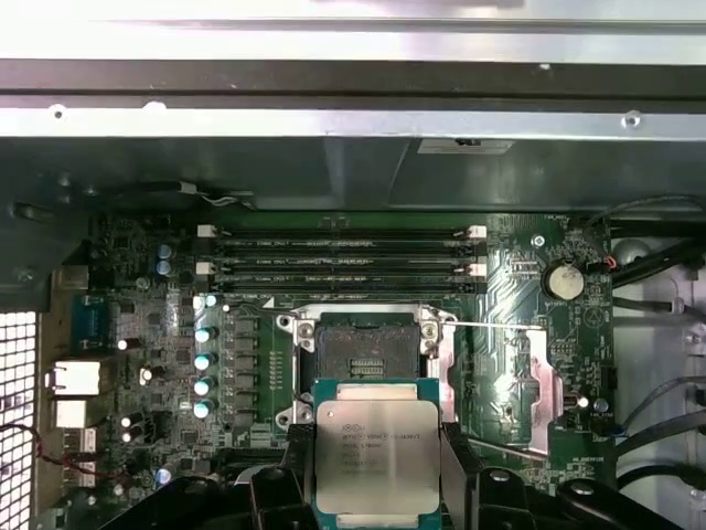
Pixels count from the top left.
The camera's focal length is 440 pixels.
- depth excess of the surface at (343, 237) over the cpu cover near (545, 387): 0.053 m
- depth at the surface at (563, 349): 0.251 m
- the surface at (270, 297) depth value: 0.250 m
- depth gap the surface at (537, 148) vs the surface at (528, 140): 0.037 m
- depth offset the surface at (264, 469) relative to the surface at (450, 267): -0.136 m
